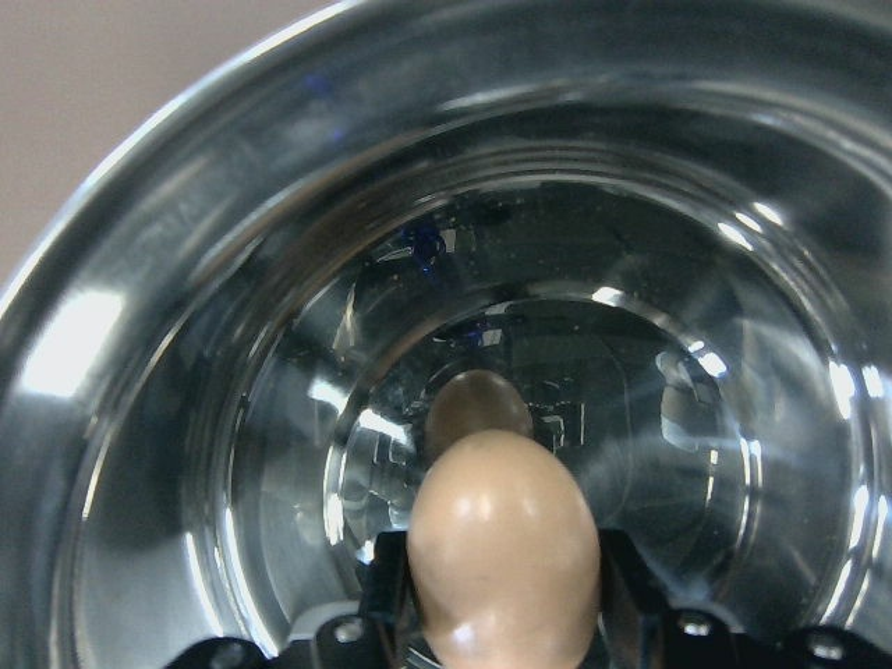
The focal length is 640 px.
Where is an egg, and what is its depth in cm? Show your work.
Pixel: (503, 547)
Opposite edges: (407, 549), (598, 549)
Size in pixels = 598 - 407 = 191 px
True size ≈ 4.2 cm
Distance from the camera = focal length * true size / size in pixels = 640 * 4.2 / 191 = 14.1 cm
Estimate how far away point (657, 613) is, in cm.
11.7
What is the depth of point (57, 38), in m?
0.216
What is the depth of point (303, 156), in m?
0.112
